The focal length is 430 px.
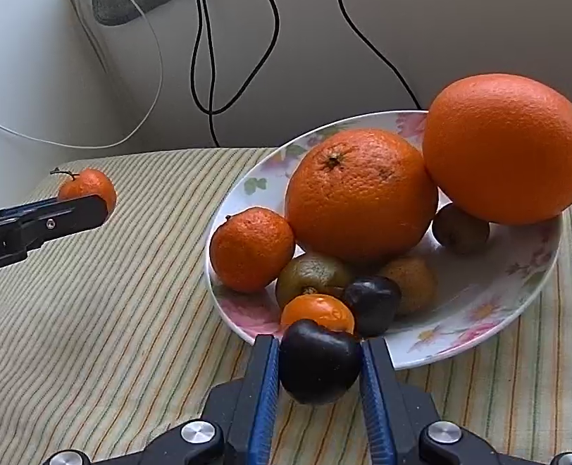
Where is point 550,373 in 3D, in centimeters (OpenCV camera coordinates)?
(10.9, 5.9, 14.9)

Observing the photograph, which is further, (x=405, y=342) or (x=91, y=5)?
(x=91, y=5)

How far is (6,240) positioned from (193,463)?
144 mm

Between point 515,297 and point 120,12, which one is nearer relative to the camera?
point 515,297

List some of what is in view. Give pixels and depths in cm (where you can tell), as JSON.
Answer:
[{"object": "smaller mandarin", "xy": [251, 249], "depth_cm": 18.4}, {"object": "plate", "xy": [494, 295], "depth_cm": 16.2}, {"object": "small orange kumquat", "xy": [318, 313]}, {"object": "dark plum", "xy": [318, 358], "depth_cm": 11.4}]

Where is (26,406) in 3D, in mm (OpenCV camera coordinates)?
(-167, 109, 223)

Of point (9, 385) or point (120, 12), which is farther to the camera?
point (120, 12)

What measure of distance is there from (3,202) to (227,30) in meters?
0.332

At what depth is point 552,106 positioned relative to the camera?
0.138 metres

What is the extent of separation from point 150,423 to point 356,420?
10.4 centimetres

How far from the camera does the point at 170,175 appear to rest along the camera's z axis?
0.361 m

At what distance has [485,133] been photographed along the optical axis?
15.0 cm

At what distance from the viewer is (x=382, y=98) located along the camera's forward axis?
17.25 inches

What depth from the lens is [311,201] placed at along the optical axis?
19.1 cm

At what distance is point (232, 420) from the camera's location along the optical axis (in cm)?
8.3

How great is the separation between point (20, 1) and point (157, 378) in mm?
504

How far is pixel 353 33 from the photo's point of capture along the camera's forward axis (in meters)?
0.395

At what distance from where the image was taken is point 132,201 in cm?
35.7
